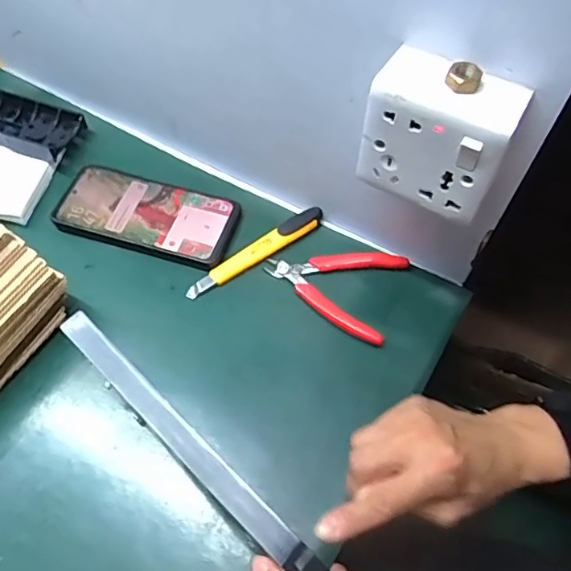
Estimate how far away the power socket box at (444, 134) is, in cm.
35.1
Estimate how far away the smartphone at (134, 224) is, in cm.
52.1
